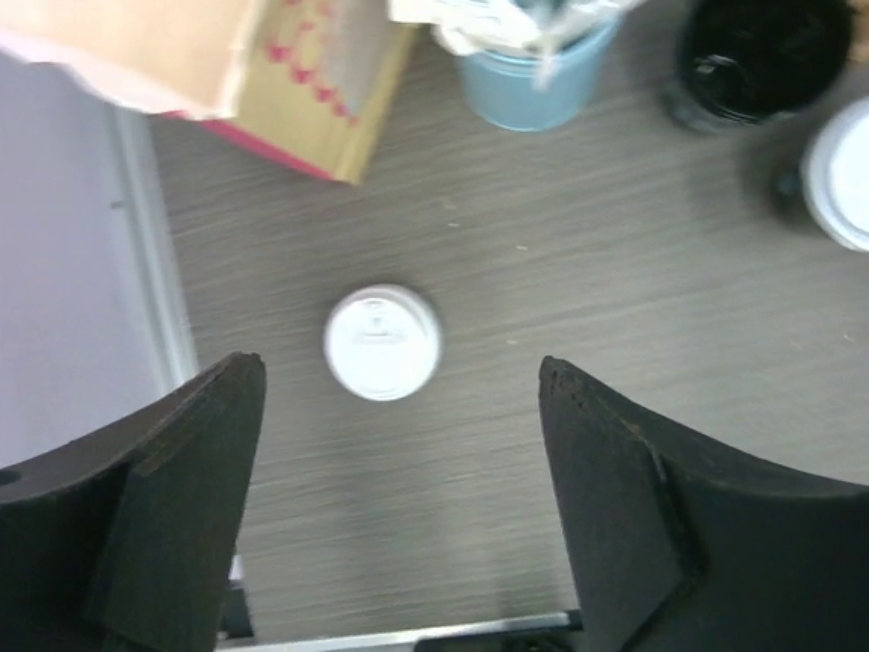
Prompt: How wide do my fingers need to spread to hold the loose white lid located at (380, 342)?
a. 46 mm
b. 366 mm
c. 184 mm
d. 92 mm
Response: d. 92 mm

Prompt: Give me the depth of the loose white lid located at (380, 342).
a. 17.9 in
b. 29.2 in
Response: a. 17.9 in

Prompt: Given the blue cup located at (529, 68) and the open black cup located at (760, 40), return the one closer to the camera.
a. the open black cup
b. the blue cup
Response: b. the blue cup

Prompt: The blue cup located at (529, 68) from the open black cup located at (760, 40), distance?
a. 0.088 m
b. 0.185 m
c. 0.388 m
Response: b. 0.185 m

